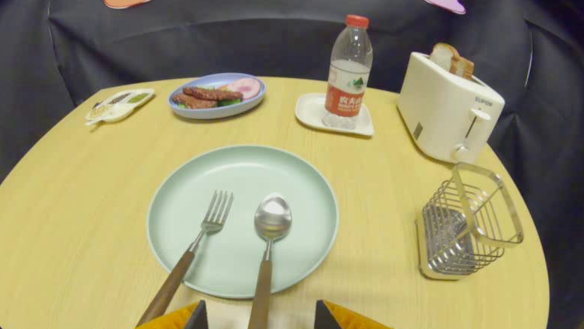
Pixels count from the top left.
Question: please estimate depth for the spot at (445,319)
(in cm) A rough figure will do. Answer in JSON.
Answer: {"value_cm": 16}

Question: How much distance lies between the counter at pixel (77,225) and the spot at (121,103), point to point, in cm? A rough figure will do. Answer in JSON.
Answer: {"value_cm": 38}

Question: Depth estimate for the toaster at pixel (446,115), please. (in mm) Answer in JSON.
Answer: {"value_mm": 302}

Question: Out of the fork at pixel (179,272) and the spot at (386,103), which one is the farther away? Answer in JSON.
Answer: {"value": "spot at (386,103)"}

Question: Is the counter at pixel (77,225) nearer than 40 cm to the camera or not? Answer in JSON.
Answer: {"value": true}

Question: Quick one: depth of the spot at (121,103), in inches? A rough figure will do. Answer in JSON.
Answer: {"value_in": 18}

